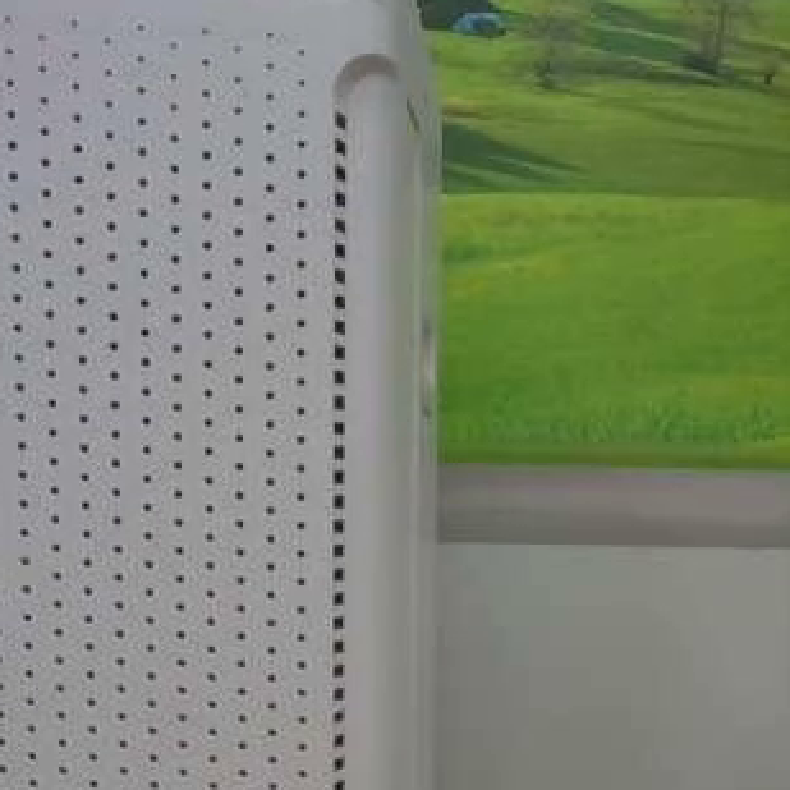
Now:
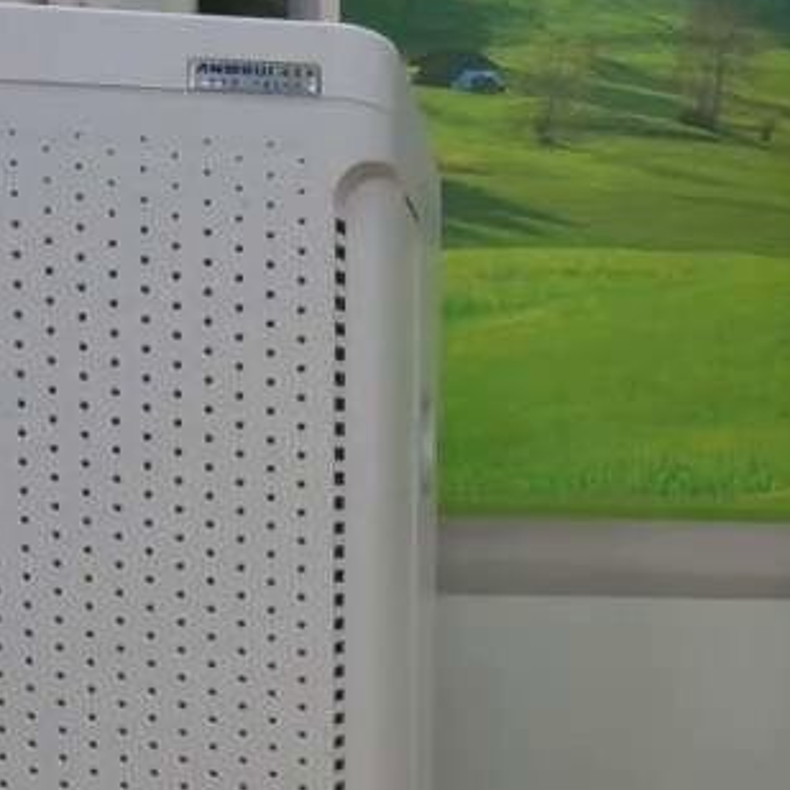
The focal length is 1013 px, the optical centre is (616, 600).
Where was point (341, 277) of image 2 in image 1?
[341, 172]
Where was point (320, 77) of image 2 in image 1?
out of view
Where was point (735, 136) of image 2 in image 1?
[737, 80]
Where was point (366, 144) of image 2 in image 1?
[367, 37]
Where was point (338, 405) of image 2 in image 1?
[339, 303]
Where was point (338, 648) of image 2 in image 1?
[338, 552]
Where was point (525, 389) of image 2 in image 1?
[526, 335]
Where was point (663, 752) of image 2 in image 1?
[665, 703]
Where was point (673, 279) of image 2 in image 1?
[675, 225]
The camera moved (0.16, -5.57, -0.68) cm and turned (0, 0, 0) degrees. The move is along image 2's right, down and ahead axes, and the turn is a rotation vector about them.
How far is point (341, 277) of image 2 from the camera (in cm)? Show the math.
Match in image 1: (341, 172)
Lens distortion: small
Without the rotation = (341, 172) rotated by (0, 0, 0) degrees = (341, 172)
Disparity in y = 172 - 277 = -105 px
Pixels from centre = 172 - 600 = -428 px
Depth = (focal length * move down - pixels from centre * move ahead) / disparity = (1013 * (-5.57) - (-428) * (-0.68)) / (-105) = (-5642.41 - 291.04) / (-105) = -5933.45 / (-105) = 56.5 cm
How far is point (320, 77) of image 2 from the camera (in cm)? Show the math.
Match in image 1: out of view, so can't triangulate
Estimated depth ≈ 54.2 cm
